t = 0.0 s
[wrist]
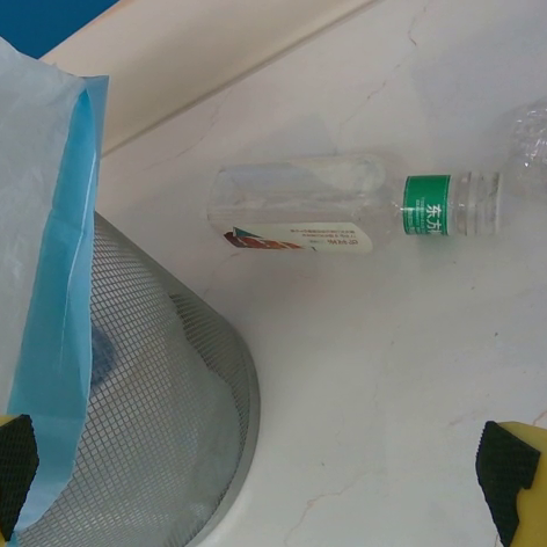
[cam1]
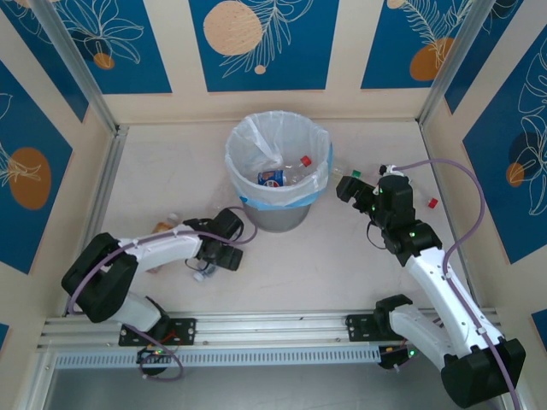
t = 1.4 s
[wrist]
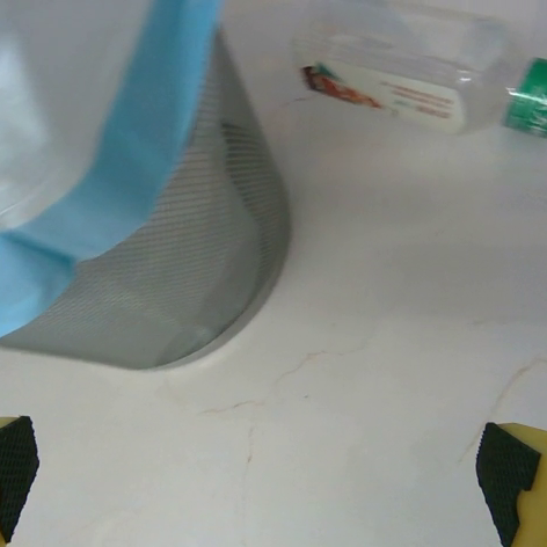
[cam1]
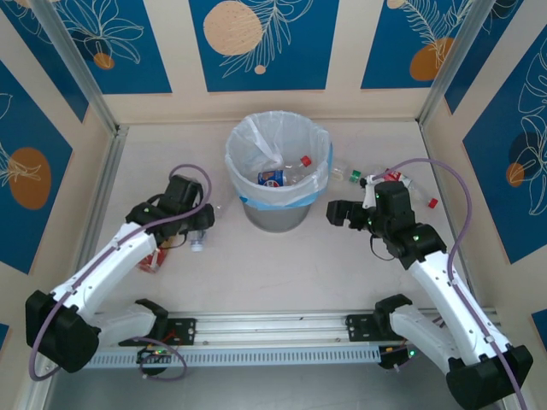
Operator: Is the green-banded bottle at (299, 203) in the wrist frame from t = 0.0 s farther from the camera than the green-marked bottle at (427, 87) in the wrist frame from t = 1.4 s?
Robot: yes
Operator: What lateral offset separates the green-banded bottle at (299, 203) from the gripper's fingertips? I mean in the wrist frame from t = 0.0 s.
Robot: 3.2 centimetres to the right
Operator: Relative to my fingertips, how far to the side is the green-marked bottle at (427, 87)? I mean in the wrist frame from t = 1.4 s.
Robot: 10.4 centimetres to the right
